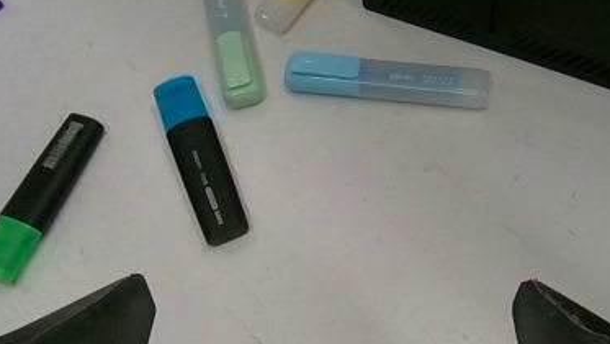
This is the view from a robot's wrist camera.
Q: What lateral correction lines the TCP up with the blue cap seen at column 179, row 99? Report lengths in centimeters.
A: Relative to the jaws, the side-to-side position of the blue cap seen at column 179, row 99 is 9.8 cm to the left.
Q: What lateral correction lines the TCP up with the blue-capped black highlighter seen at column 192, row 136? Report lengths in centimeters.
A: Relative to the jaws, the side-to-side position of the blue-capped black highlighter seen at column 192, row 136 is 8.7 cm to the left.
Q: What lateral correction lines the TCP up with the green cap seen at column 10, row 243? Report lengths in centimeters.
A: Relative to the jaws, the side-to-side position of the green cap seen at column 10, row 243 is 18.1 cm to the left.
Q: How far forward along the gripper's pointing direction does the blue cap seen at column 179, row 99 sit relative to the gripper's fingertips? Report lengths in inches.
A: Moving straight along its axis, the tool tip reaches the level of the blue cap seen at column 179, row 99 after 8.1 in.
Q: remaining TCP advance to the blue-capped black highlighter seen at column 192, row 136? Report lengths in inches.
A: Along the gripper's pointing direction, the blue-capped black highlighter seen at column 192, row 136 lies ahead of the fingertips by 7.1 in.
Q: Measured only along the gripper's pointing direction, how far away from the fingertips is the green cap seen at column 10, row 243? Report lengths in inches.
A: In the pointing direction, the distance still to close between the jaws and the green cap seen at column 10, row 243 is 4.9 in.
